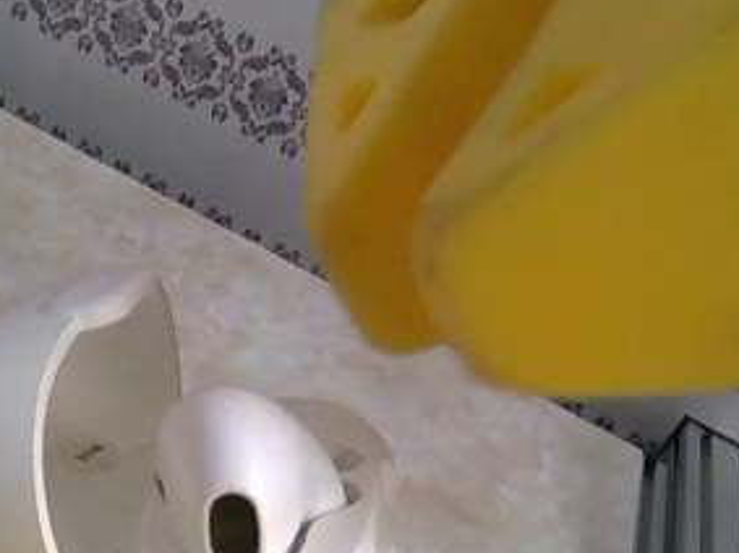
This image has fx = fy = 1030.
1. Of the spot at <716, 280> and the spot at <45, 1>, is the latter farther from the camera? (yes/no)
Yes.
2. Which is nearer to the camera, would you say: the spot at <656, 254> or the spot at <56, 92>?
spot at <656, 254>
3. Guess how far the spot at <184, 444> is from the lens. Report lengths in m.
0.074
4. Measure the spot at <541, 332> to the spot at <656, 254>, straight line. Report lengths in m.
0.009
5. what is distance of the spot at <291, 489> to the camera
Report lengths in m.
0.073
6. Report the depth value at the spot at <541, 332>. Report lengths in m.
0.070
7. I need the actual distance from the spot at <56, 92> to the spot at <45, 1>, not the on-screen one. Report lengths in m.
0.069
